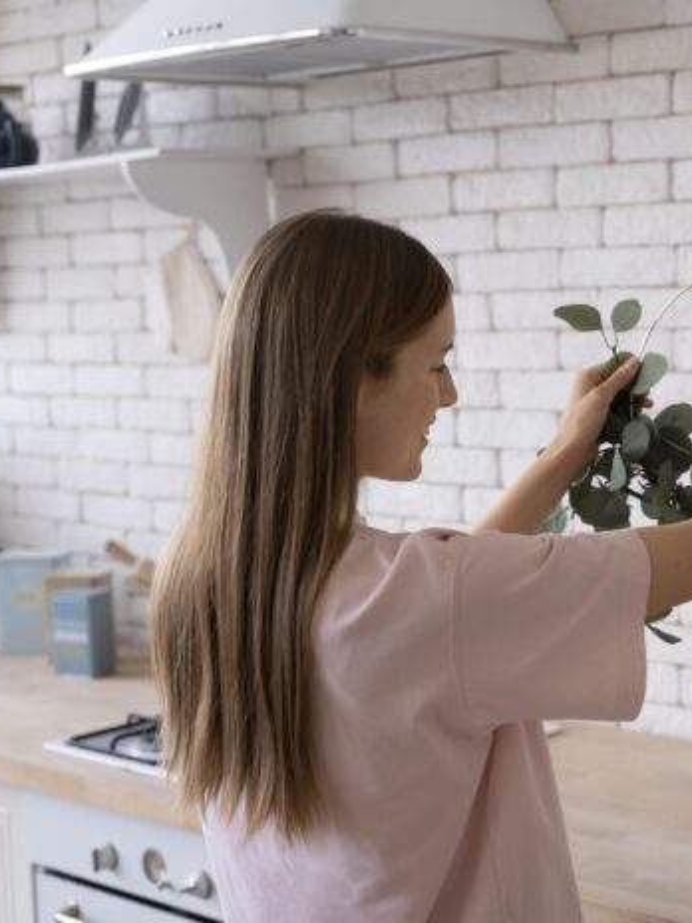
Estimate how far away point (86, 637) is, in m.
3.174
